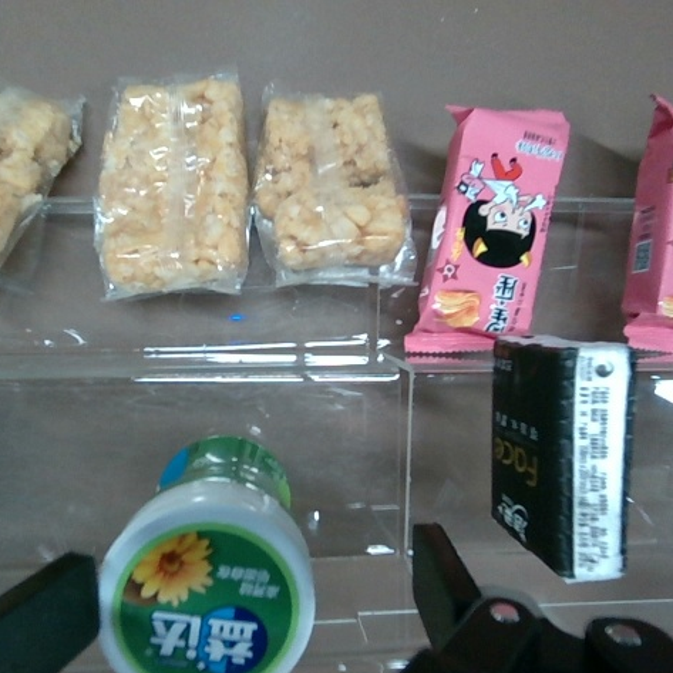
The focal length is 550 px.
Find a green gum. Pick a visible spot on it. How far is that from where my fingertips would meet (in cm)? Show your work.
Where the fingertips would meet: at (257, 530), depth ≈ 15.5 cm
Green gum: at (207, 586), depth ≈ 13.4 cm
Ahead = object depth - fingertip depth = 13.4 - 15.5 = -2.1 cm
Right of the fingertips ≈ -1.1 cm
Down from the fingertips ≈ 0.7 cm
Straight-line distance = sqrt(ahead^2 + right^2 + down^2) = sqrt((-2.1)^2 + (-1.1)^2 + 0.7^2) = 2.5 cm
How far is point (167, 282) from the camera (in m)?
0.25
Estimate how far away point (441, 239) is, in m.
0.24
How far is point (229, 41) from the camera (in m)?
0.30
